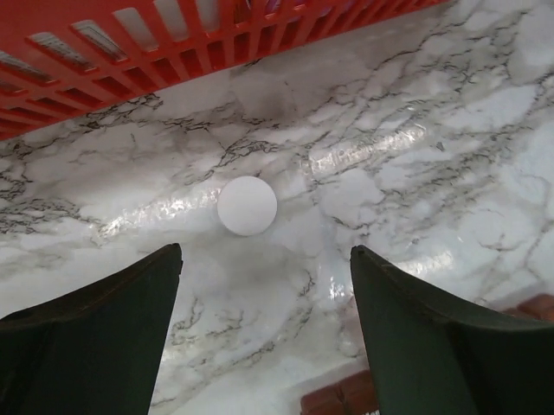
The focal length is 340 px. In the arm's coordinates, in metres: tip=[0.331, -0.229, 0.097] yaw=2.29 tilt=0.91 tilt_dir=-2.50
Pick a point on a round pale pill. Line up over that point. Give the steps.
Round pale pill: pixel (247, 202)
Where the gripper would land: (257, 243)
Error right in the image ≈ -0.008 m
Error up in the image ≈ 0.028 m
Image right, in the arm's axes = (cos(yaw), sin(yaw)) = (cos(2.29), sin(2.29)) = (-0.659, 0.752)
Image up, in the arm's axes = (-sin(yaw), cos(yaw)) = (-0.752, -0.659)
Move = error right · image right + error up · image up = -0.008 · (-0.659, 0.752) + 0.028 · (-0.752, -0.659) = (-0.016, -0.024) m
Goal = tip + move = (0.331, -0.229) + (-0.016, -0.024) = (0.315, -0.253) m
Length of the move = √((-0.016)² + (-0.024)²) = 0.029 m
Already lined up (within 0.02 m)? 0.029 ≥ 0.02, so no
